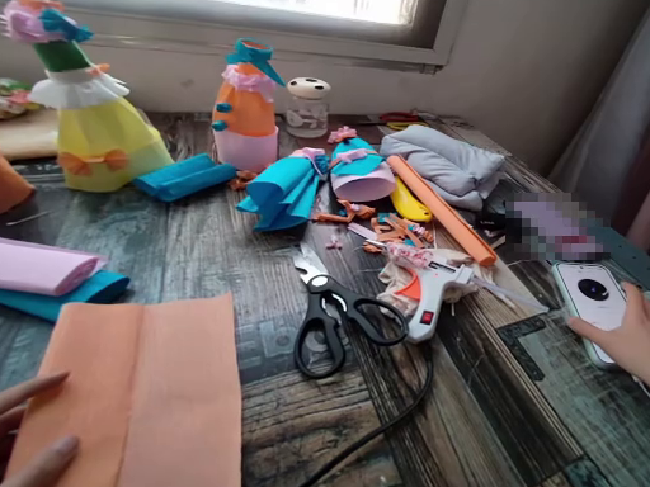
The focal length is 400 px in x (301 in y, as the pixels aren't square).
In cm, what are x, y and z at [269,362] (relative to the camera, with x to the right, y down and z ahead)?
(-3.6, 12.2, 39.5)

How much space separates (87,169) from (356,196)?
0.293m

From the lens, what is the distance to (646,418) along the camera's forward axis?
335 mm

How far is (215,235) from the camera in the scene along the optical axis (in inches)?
20.19

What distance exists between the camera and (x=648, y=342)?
1.066ft

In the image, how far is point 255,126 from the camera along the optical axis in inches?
21.75

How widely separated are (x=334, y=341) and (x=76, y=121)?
1.320 ft

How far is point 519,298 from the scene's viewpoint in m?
0.432

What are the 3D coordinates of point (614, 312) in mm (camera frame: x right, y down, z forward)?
(308, 108, 395)

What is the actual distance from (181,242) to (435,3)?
0.671m

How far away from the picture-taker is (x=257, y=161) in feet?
1.939

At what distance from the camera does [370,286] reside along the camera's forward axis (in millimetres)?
443

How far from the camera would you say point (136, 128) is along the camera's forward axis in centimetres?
52.7

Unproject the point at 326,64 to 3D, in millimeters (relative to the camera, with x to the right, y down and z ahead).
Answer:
(-10, -446, 715)

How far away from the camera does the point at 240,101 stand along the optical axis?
52.9 centimetres
